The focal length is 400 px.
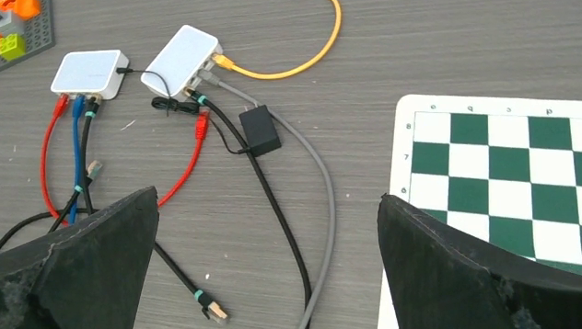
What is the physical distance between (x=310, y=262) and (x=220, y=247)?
0.101 metres

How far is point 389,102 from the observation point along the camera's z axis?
1.512ft

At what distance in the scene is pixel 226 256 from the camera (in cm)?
42.8

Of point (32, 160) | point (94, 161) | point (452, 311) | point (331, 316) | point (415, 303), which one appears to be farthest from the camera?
point (32, 160)

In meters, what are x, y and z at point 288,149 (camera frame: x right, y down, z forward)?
(-0.003, -0.018, 0.464)

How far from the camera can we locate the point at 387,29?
501 millimetres

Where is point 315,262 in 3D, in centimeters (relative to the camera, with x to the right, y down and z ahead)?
(2.4, 9.9, 40.8)

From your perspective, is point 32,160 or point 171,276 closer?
point 171,276

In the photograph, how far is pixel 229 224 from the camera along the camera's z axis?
44.2 centimetres

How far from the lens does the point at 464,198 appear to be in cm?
40.1

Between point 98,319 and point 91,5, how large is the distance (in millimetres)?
689

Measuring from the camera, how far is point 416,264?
110 millimetres

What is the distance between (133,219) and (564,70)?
475 mm

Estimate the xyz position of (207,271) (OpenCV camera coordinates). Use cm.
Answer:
(-9.0, 11.5, 42.7)

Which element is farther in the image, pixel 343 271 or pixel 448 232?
pixel 343 271

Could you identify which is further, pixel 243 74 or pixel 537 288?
pixel 243 74

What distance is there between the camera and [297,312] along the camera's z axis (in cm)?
39.2

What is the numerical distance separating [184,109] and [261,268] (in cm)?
22.2

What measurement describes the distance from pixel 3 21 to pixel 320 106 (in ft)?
1.791

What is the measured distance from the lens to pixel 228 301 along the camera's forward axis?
40.9 cm

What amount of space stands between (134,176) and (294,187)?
0.678 feet

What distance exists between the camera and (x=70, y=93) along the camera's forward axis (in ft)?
1.802

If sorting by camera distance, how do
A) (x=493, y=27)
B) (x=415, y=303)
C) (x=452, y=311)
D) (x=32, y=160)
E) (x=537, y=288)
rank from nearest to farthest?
(x=537, y=288) < (x=452, y=311) < (x=415, y=303) < (x=493, y=27) < (x=32, y=160)
